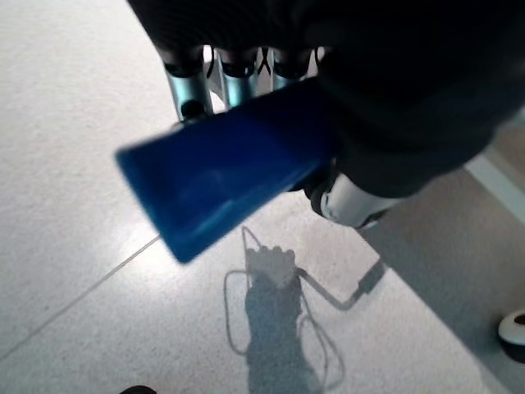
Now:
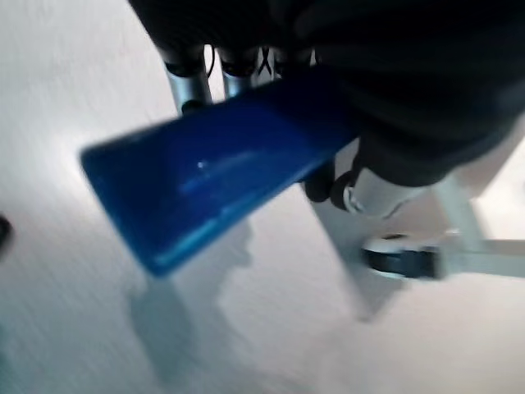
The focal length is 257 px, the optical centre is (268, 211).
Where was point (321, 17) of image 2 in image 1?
on the gripper
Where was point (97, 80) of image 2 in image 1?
[218, 262]
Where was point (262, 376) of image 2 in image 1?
out of view
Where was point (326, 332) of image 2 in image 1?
out of view
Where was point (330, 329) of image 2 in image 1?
out of view
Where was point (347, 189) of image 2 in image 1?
on the gripper
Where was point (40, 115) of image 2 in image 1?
[180, 309]
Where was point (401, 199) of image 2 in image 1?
on the gripper
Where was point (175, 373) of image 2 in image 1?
out of view
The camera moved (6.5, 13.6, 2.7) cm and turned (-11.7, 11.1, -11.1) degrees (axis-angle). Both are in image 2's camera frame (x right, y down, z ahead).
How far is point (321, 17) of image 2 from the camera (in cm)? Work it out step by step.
Match in image 1: it moves with the camera, so can't triangulate
Estimated depth: about 5.2 cm
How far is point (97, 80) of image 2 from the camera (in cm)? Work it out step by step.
Match in image 1: (218, 262)
Lens distortion: small
Without the rotation = (218, 262) rotated by (11.7, -11.1, 11.1) degrees = (161, 195)
Shift in y = 195 - 80 = 115 px
Pixels from centre = 195 - 211 = -16 px
Depth = (focal length * move down - pixels from centre * move ahead) / shift = (257 * 13.6 - (-16) * 2.7) / 115 = (3495.2 - (-43.2)) / 115 = 3538.4 / 115 = 30.8 cm
